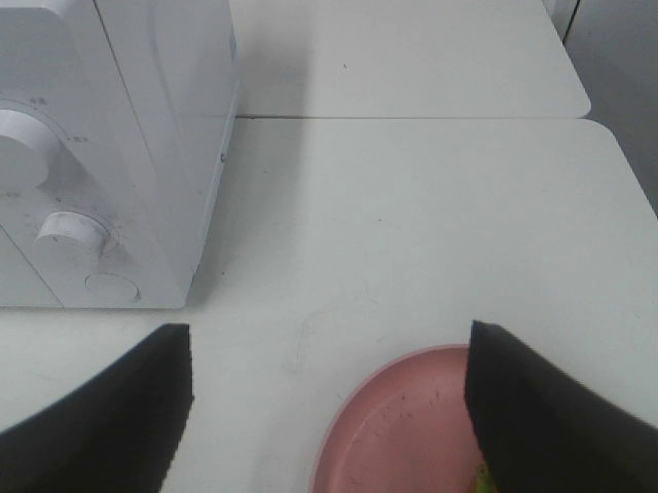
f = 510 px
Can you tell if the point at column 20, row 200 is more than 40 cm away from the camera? no
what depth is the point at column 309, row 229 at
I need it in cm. Looks like 46.8 cm.
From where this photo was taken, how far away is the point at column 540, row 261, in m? 0.446 m, roughly.
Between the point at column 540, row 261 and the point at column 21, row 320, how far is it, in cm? Somewhere around 42.9 cm.
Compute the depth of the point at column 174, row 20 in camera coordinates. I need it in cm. Estimated at 35.9 cm.
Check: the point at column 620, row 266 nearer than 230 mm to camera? no
